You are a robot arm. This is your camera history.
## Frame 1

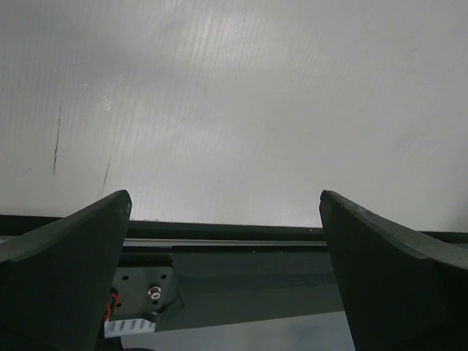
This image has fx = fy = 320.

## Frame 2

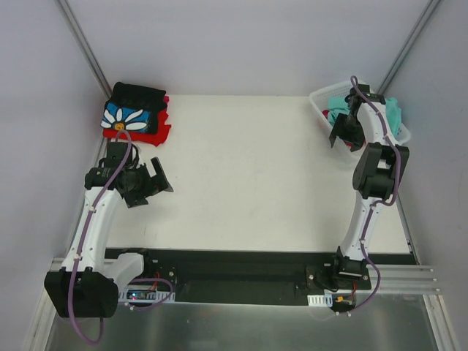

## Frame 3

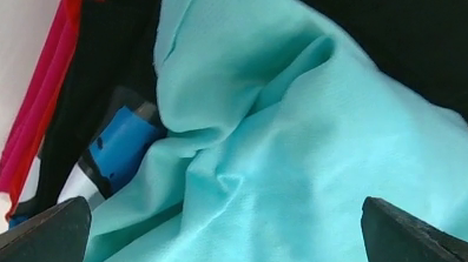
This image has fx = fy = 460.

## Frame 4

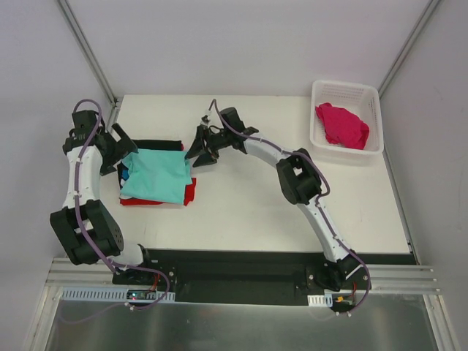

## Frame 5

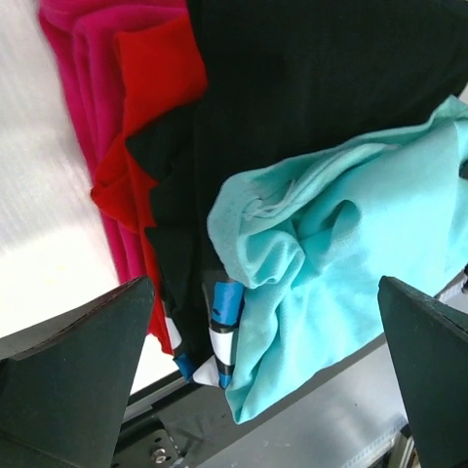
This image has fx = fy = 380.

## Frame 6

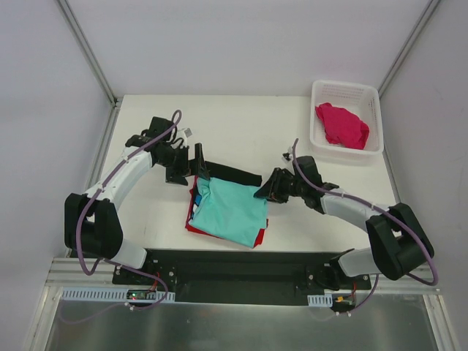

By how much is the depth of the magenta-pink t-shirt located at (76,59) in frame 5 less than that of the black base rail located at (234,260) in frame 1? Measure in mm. 217 mm.
